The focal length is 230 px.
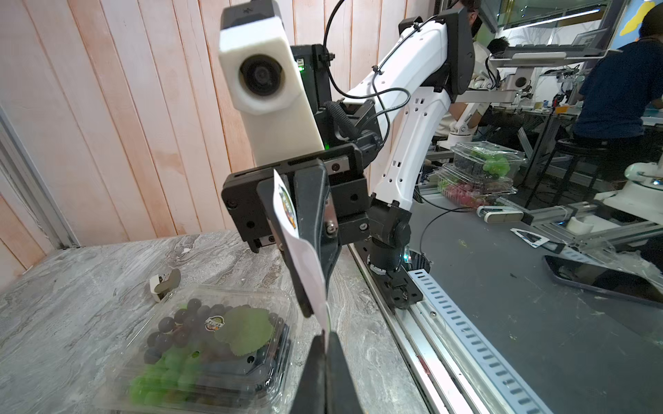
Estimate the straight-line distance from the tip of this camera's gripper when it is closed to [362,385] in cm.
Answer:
27.0

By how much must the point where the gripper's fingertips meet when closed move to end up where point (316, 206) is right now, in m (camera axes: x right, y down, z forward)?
(-0.005, -0.053, 0.030)

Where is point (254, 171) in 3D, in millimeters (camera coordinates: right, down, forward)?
(-49, -26, 160)

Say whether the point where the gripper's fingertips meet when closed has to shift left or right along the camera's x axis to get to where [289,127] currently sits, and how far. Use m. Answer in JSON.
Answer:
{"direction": "left", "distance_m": 0.022}

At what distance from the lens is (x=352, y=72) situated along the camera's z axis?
624 mm

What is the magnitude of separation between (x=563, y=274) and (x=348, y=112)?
520mm

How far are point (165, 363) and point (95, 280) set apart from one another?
14.16 inches

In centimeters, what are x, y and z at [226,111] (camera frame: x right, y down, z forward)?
(-25.0, -23.6, 58.8)

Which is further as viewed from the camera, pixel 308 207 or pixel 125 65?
pixel 125 65

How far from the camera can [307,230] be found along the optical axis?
0.117m

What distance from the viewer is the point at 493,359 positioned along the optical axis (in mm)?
328

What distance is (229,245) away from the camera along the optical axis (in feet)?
1.884

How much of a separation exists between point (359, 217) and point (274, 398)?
0.814ft

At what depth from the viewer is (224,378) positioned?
26.2cm

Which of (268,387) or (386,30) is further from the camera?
(386,30)

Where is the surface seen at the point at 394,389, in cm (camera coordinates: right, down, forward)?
(8.9, 21.5, 30.0)

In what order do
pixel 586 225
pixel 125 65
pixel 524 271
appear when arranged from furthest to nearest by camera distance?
pixel 586 225 > pixel 125 65 > pixel 524 271

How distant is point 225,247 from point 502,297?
59.0 centimetres

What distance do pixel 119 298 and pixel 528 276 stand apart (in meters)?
0.794

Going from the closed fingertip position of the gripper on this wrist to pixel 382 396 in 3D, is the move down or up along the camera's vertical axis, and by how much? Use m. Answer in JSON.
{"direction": "down", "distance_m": 0.169}

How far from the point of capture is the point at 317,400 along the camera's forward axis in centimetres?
6.2

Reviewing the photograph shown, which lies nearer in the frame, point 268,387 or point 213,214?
point 268,387

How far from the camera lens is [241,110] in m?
0.113

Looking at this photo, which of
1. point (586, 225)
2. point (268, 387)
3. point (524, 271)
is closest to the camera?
point (268, 387)

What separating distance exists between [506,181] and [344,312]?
587 millimetres

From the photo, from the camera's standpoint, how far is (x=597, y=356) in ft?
1.079

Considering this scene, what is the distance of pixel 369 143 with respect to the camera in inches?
10.64
